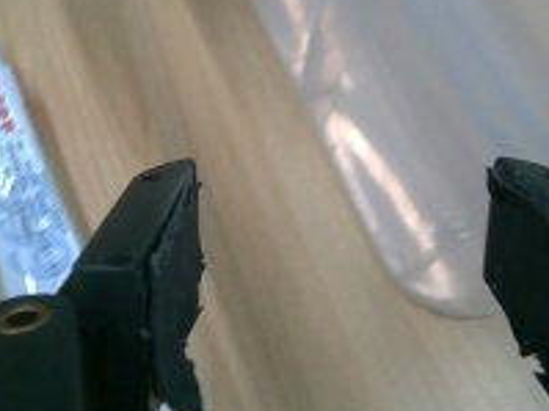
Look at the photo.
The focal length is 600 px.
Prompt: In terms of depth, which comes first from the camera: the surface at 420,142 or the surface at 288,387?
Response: surface at 288,387

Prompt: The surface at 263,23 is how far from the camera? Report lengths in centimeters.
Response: 22.4

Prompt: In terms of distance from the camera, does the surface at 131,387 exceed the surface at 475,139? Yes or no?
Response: no

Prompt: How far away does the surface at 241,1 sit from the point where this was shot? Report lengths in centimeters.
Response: 22.7

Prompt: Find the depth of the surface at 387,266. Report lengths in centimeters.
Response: 19.3

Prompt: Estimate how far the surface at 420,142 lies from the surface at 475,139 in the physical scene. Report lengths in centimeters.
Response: 2.1

